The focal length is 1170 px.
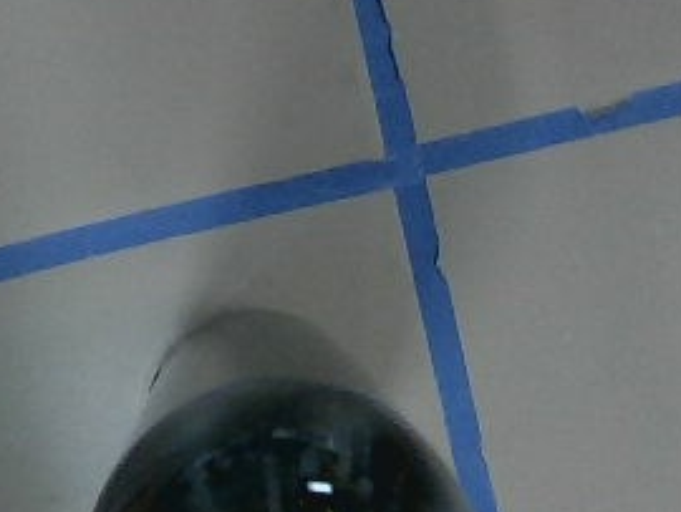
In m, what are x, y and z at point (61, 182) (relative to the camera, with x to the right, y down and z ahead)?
(-0.084, -0.022, 0.345)

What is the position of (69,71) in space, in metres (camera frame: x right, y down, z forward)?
(-0.081, -0.055, 0.343)

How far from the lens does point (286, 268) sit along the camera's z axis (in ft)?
1.16

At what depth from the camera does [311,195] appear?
1.157ft

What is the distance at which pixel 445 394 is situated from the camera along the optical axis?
36.2 cm

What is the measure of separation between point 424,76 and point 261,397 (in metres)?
0.17

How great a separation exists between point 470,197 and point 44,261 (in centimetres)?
13.0

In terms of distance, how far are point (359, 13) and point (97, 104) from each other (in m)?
0.08

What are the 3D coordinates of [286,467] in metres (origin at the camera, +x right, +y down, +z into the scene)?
(-0.009, 0.035, 0.192)

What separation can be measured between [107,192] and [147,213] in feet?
0.04

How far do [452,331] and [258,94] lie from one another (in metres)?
0.09

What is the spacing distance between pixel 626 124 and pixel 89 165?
16.2 cm

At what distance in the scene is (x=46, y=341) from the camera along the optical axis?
34.9cm

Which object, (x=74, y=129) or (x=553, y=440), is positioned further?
(x=553, y=440)

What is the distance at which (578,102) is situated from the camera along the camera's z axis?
358 mm

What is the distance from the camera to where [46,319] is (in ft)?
1.14

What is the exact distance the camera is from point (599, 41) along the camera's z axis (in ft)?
1.17

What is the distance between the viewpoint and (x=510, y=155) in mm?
358

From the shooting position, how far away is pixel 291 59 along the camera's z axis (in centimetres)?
34.9
